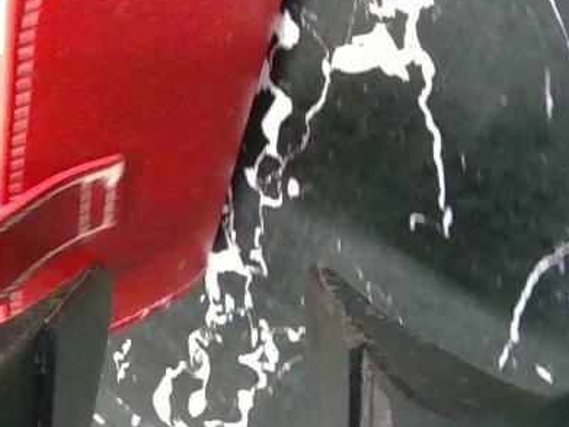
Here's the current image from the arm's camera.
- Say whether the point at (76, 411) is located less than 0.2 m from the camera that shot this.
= yep
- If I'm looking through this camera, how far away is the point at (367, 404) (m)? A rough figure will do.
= 0.09
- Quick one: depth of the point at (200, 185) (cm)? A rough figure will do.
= 17
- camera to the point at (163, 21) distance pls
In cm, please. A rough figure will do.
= 13
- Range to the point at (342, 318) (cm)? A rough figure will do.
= 11
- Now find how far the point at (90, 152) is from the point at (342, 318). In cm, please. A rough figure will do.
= 7
